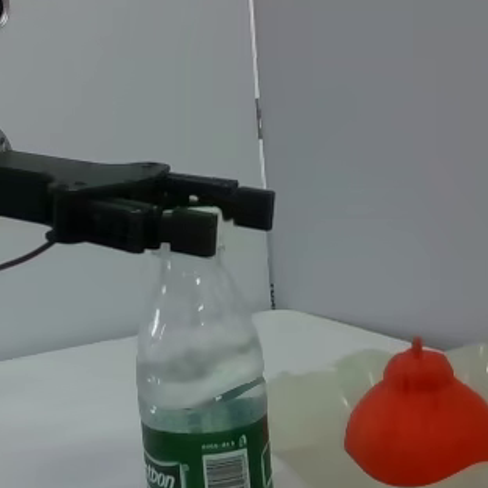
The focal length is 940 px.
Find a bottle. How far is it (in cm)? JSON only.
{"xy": [200, 385], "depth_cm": 41.8}
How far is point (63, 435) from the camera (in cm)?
68.6
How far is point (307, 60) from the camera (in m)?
0.943
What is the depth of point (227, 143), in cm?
100.9
